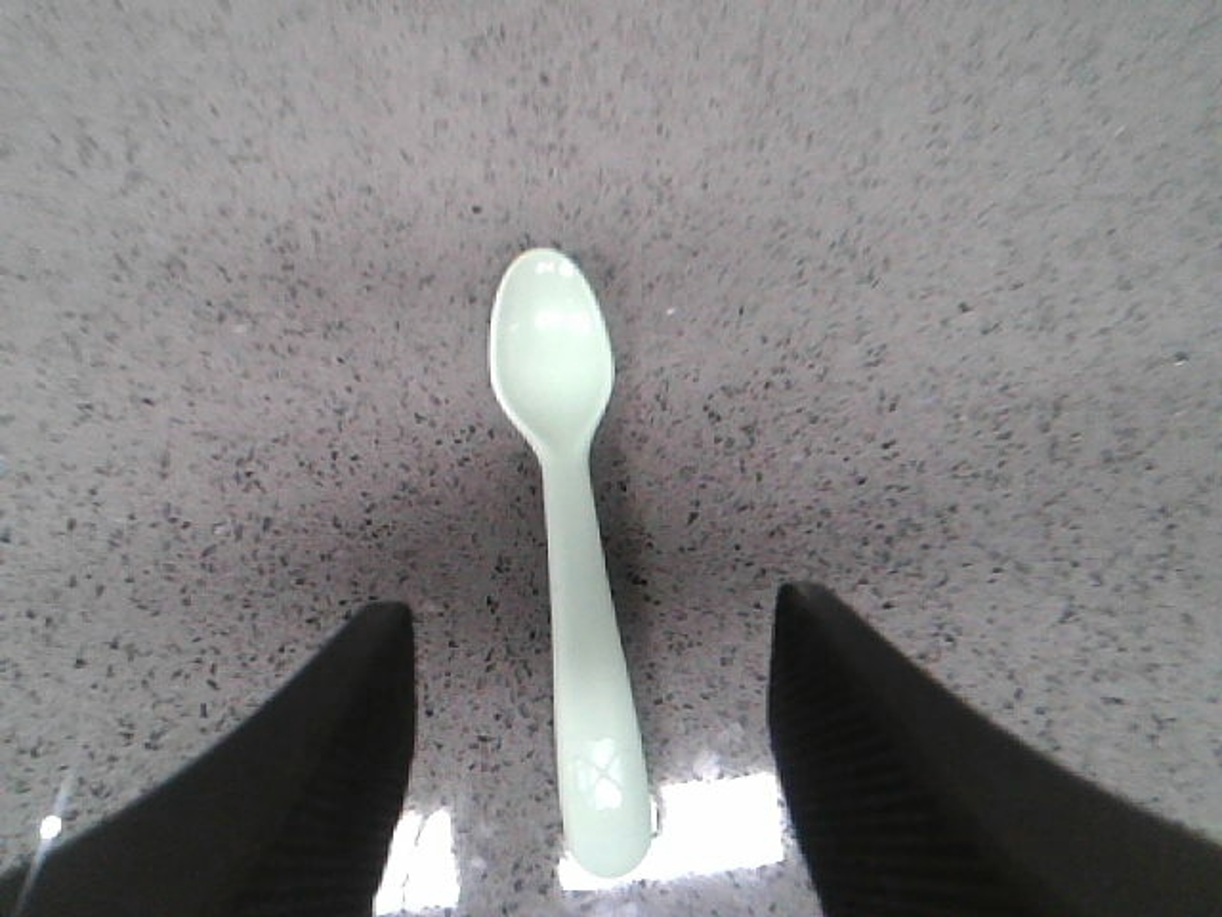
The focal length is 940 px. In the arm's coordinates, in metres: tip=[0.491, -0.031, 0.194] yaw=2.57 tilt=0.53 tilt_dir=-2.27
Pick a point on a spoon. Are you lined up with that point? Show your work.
Spoon: pixel (548, 344)
Where the gripper would land: (540, 600)
Offset right in the picture ≈ 0.000 m
Offset up in the picture ≈ 0.068 m
Picture right, in the arm's axes = (cos(yaw), sin(yaw)) = (cos(2.57), sin(2.57)) = (-0.841, 0.541)
Picture up, in the arm's axes = (-sin(yaw), cos(yaw)) = (-0.541, -0.841)
Move = offset right × picture right + offset up × picture up = 0.000 × (-0.841, 0.541) + 0.068 × (-0.541, -0.841) = (-0.037, -0.057) m
Target = tip + move = (0.491, -0.031) + (-0.037, -0.057) = (0.454, -0.088) m
Length of the move = √((-0.037)² + (-0.057)²) = 0.068 m
Lined up (within 0.02 m)? 0.068 ≥ 0.02, so no
